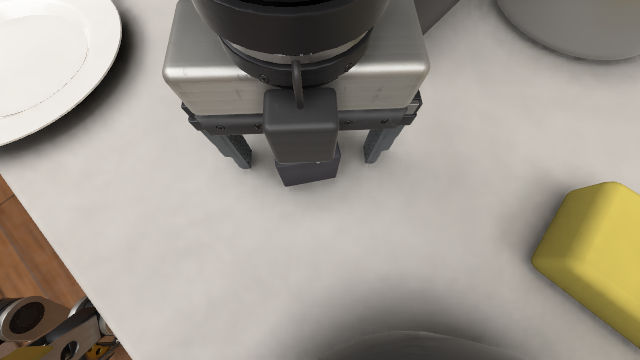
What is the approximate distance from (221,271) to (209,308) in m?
0.028

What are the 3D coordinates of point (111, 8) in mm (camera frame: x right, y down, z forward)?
(-241, -198, 260)

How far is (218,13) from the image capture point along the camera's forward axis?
0.202 feet

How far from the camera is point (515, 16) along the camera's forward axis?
10.69 inches

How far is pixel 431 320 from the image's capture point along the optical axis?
0.586 ft

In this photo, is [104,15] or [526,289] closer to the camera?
[526,289]

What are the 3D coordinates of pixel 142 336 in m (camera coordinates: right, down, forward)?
(-0.136, 0.120, 0.173)

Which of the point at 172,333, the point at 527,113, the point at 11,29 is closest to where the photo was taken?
the point at 172,333

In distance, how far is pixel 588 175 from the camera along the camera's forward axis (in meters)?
0.220

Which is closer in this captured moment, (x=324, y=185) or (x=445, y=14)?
(x=324, y=185)

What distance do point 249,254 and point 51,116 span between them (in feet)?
0.760

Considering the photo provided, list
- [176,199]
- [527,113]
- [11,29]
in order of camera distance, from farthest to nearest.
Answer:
[11,29], [527,113], [176,199]

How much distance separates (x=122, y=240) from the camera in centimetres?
19.5

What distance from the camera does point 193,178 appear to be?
0.214 m

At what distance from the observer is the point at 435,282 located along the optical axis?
18.8cm

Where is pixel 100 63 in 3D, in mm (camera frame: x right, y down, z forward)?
(-230, -122, 235)

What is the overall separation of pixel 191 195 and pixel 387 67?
19.7 cm

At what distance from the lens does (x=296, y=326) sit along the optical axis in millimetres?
176

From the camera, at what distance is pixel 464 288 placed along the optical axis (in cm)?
18.6

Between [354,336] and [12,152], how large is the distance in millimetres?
362

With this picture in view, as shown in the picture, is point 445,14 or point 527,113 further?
point 445,14

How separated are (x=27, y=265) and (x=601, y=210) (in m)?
1.834

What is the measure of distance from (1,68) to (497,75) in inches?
21.75
